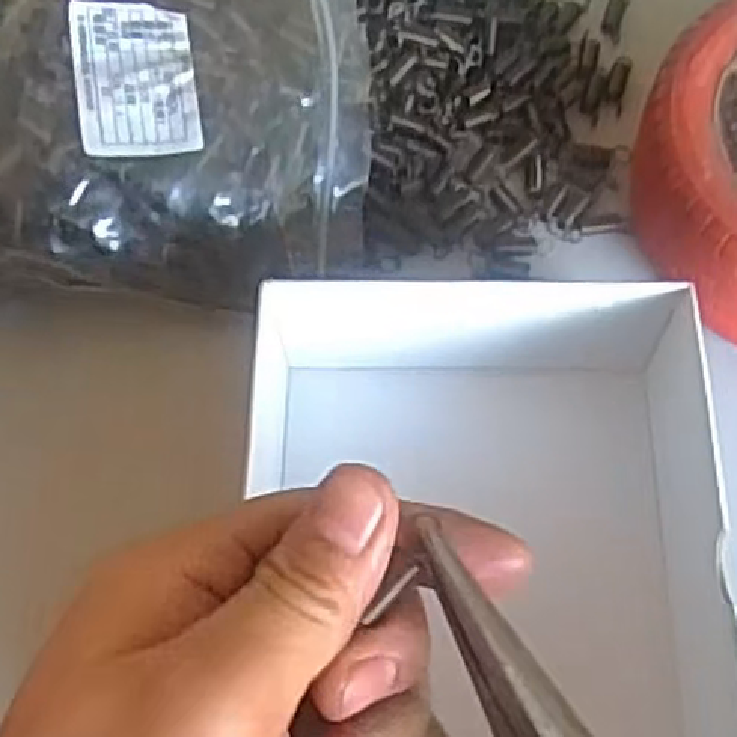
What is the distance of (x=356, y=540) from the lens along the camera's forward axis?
0.706 ft

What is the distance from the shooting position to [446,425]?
38.0 cm

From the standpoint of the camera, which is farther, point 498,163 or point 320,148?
point 498,163

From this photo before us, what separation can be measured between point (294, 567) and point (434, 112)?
0.813ft

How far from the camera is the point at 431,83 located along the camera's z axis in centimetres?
41.4

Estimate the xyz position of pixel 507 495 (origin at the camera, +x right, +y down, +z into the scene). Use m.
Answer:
(0.049, 0.044, 0.371)

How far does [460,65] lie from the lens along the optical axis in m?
0.421

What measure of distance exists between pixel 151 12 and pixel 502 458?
0.200 meters

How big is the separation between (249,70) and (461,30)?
98mm

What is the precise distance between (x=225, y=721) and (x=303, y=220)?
0.734ft

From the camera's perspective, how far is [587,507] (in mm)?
365

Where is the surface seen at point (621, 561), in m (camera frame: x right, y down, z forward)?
(0.086, 0.065, 0.359)

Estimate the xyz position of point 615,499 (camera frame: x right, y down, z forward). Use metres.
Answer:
(0.085, 0.045, 0.364)

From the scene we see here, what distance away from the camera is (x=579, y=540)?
0.363 meters

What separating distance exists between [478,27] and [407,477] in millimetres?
189

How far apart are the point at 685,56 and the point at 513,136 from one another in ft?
0.253

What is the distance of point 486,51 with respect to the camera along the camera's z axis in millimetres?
425

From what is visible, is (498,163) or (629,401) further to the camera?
(498,163)

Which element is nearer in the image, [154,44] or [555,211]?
[154,44]

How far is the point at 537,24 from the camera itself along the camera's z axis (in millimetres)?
438

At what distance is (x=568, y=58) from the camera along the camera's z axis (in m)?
0.434
